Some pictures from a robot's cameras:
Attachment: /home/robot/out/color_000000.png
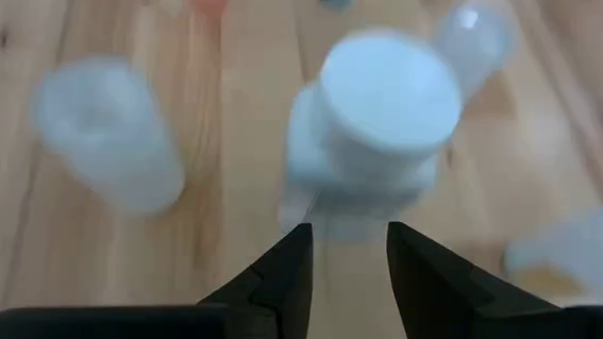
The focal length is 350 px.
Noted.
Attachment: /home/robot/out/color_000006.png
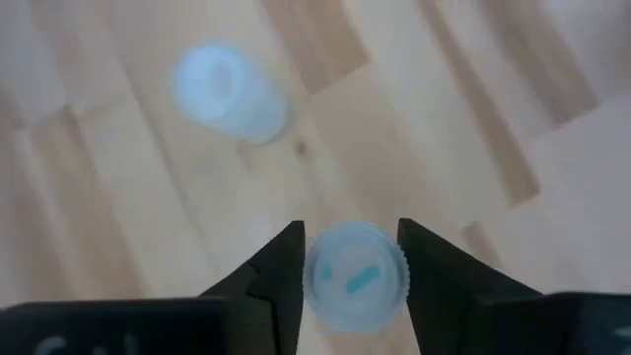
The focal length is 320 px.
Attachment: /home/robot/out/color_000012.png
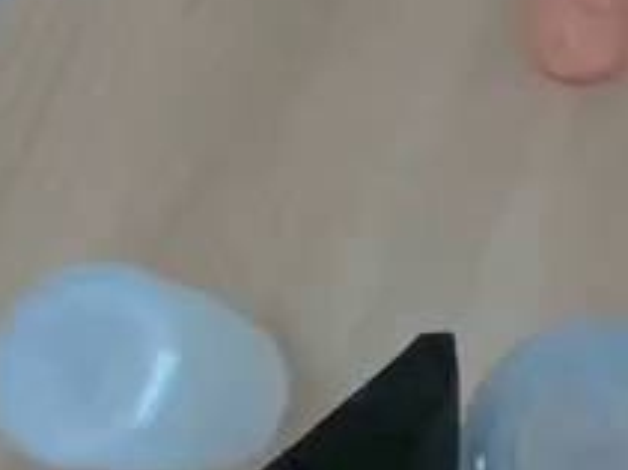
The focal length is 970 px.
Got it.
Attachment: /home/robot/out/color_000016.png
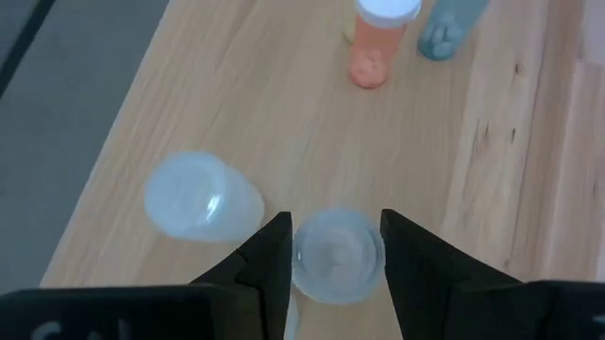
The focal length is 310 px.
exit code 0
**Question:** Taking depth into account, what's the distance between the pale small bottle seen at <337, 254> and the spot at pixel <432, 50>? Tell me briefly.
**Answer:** Roughly 139 millimeters.

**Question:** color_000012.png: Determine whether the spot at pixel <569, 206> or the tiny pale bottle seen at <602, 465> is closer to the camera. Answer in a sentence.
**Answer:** The tiny pale bottle seen at <602, 465> is closer.

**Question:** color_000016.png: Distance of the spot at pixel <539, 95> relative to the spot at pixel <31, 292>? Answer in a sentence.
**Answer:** It comes to 417 millimeters.

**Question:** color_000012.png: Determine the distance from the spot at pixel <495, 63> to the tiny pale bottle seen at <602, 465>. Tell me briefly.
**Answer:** Close to 132 millimeters.

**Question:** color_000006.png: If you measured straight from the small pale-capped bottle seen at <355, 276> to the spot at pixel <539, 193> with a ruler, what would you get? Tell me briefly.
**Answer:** About 121 millimeters.

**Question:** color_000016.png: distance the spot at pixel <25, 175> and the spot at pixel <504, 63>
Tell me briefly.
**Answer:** Looks like 1538 millimeters.

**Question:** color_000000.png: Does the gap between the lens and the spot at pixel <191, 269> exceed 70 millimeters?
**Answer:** yes

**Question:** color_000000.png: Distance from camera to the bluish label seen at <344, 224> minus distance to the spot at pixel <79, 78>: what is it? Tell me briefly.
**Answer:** By about 33 millimeters.

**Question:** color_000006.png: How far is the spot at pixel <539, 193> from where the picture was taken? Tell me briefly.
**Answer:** 157 millimeters, roughly.

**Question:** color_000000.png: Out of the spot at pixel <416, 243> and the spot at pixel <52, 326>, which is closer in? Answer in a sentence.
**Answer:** I'd say the spot at pixel <52, 326>.

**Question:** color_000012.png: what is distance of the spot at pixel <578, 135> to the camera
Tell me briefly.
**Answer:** Roughly 208 millimeters from the viewpoint.

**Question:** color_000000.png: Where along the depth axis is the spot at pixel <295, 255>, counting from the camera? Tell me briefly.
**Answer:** About 80 millimeters from the camera.

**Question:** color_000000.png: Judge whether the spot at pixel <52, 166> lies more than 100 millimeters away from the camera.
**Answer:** yes

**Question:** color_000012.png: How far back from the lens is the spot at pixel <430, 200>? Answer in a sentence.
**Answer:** It's 212 millimeters away.

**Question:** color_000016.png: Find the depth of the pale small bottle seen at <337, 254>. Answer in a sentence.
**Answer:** Its depth is about 98 millimeters.

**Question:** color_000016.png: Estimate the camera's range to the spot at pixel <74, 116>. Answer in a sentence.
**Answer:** Its depth is about 1207 millimeters.

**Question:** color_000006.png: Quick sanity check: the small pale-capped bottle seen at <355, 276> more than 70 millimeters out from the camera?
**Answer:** yes

